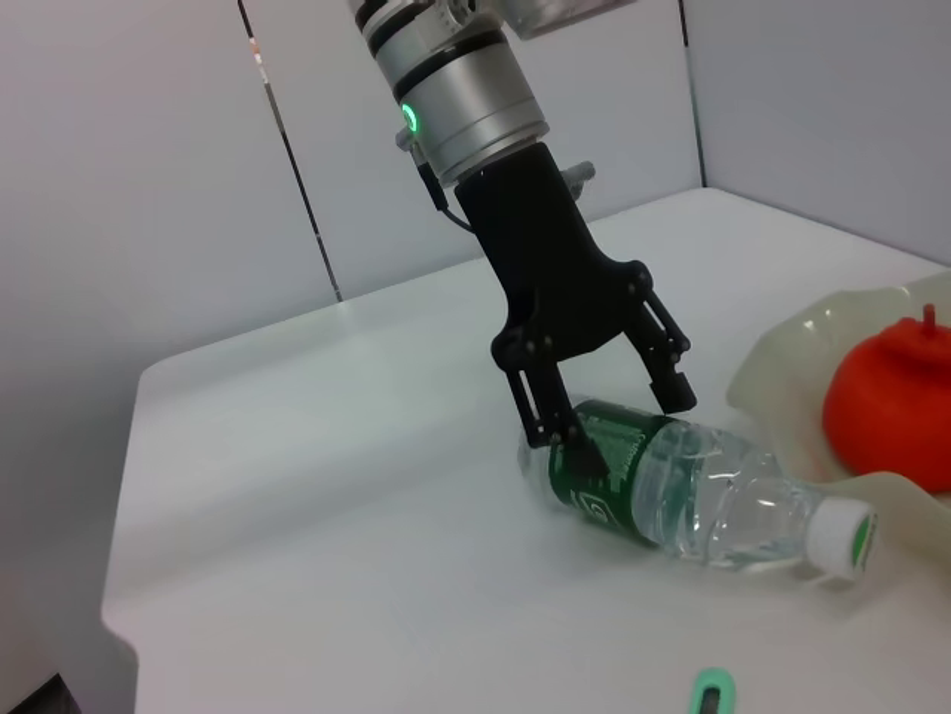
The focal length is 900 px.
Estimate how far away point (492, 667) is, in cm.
39.7
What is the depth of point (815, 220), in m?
0.782
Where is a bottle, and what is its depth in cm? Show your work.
Position in the image: (691, 490)
Edge pixels: (682, 558), (714, 428)
Size in pixels = √((714 − 682)² + (558 − 428)²) = 134 px
True size ≈ 6.1 cm
Depth = focal length × true size / size in pixels = 900 × 6.1 / 134 = 41.0 cm
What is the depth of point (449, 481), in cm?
54.2
